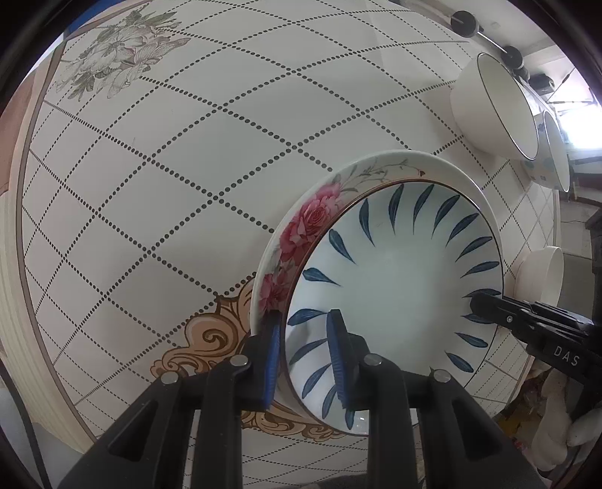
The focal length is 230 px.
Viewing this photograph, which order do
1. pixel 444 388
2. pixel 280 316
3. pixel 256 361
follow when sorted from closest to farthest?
1. pixel 444 388
2. pixel 256 361
3. pixel 280 316

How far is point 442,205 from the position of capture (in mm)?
129

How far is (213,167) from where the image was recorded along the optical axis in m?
0.138

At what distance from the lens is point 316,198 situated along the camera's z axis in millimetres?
110

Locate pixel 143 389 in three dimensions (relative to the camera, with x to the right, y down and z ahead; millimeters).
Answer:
(-147, 124, 150)

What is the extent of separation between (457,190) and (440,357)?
0.130 meters

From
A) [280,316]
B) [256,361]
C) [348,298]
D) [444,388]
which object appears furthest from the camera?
[348,298]

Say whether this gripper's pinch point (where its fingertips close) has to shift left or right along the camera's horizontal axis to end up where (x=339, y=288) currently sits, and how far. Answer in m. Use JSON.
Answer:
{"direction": "right", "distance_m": 0.022}

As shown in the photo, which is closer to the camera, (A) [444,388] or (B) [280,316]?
(A) [444,388]

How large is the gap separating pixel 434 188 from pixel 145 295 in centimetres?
21.0

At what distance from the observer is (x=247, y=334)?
0.158m

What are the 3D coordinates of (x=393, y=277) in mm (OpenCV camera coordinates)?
(60, 14, 142)

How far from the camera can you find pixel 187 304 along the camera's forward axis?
148mm

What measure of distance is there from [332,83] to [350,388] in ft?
0.625

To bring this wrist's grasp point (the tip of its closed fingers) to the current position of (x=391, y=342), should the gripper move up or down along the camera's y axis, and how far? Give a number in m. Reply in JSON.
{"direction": "down", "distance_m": 0.026}

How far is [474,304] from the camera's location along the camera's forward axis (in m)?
0.145

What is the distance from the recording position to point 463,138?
16.4cm

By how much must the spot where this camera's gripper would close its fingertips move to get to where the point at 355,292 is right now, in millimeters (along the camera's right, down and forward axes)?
(33, -13, 5)

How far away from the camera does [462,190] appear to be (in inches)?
4.87

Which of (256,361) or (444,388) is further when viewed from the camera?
(256,361)

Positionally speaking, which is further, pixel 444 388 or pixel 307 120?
pixel 307 120

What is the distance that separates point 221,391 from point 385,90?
0.724 ft

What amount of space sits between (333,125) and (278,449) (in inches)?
12.02

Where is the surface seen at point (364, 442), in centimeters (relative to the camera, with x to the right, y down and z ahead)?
(7.3, 21.8, 20.0)

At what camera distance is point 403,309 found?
0.146m

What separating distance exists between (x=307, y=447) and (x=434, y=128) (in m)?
0.340

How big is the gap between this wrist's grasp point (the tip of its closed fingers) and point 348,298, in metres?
0.030
